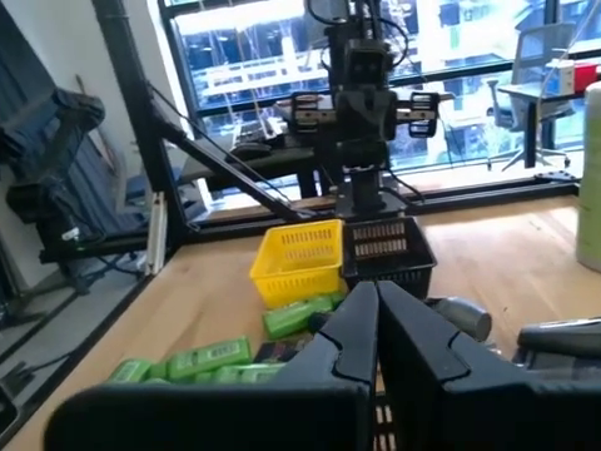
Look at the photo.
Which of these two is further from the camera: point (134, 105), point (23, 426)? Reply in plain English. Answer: I'd go with point (134, 105).
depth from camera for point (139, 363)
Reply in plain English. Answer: 42.7 cm from the camera.
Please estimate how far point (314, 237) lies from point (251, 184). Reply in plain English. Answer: Around 18.2 cm.
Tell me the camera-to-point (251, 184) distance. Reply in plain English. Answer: Estimated at 73.2 cm.
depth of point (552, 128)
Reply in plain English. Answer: It's roughly 309.8 cm from the lens.
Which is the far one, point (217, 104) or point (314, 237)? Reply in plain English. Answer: The farther one is point (217, 104).
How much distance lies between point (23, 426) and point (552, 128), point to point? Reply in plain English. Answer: ~368.2 cm
